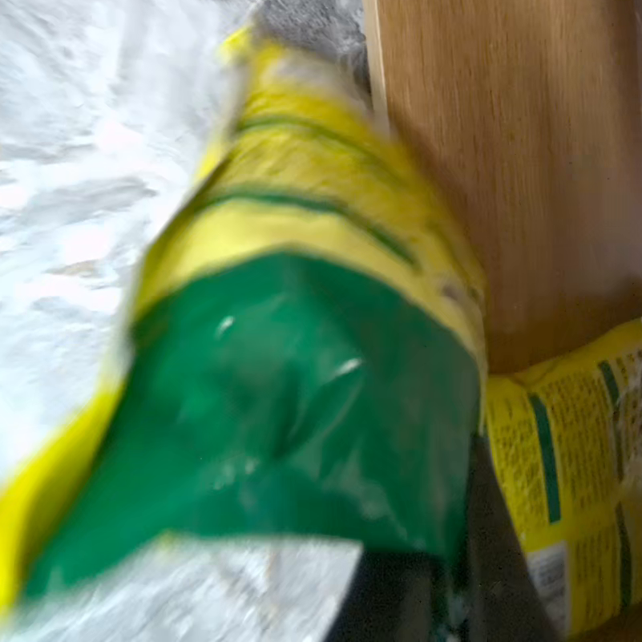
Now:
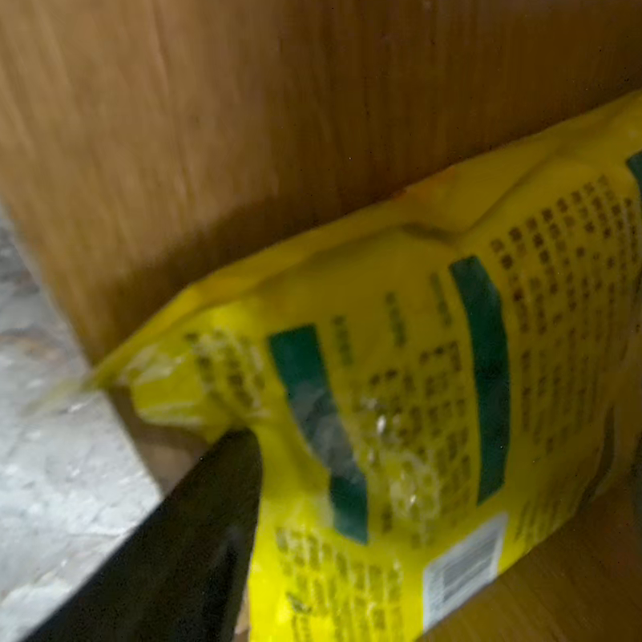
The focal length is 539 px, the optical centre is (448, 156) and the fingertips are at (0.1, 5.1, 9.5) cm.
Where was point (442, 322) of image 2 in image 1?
[524, 410]
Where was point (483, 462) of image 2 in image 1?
[547, 492]
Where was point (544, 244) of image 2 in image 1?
[561, 390]
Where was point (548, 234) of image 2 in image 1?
[563, 387]
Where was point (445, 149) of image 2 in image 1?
[532, 364]
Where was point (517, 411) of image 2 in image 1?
[560, 467]
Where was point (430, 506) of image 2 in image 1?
[524, 502]
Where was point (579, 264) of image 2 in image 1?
[578, 401]
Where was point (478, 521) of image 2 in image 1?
[552, 539]
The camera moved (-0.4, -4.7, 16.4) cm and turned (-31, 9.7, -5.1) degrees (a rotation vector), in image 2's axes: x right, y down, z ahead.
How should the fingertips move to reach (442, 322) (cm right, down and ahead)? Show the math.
Same point in image 1: (524, 410)
Lens distortion: small, but non-square pixels can throw off triangulation
Depth by eye ~ 7.6 cm
Right of the camera = (x - centre x) * depth / focal length = (442 - 448) * 7.6 / 539 = -0.1 cm
Down from the camera = (y - centre y) * depth / focal length = (322 - 156) * 7.6 / 539 = 2.3 cm
Offset = (right, down, depth) - fingertips = (-0.1, 2.3, 7.6) - (0.1, 5.1, 9.5) = (-0.2, -2.8, -1.9) cm
Would closing now pinch that exact spot? no
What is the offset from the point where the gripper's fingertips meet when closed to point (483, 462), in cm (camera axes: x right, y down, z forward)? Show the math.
Same point in image 1: (547, 492)
Lens distortion: small
With the camera's turn undone = (547, 492) rotated by (31, -9.7, 5.1) degrees = (431, 165)
Disparity in y = 165 - 462 = -297 px
Pixels from centre = 165 - 156 = 9 px
Depth = (focal length * move down - pixels from centre * move ahead) / disparity = (539 * (-4.7) - 9 * 16.4) / (-297) = (-2533.3 - 147.6) / (-297) = -2680.9 / (-297) = 9.0 cm
Right of the camera ~ 0.6 cm
Down from the camera ~ 4.8 cm
Offset = (right, down, depth) - fingertips = (0.6, 4.8, 9.0) - (0.1, 5.1, 9.5) = (0.5, -0.3, -0.5) cm
Would closing now pinch that exact spot? yes
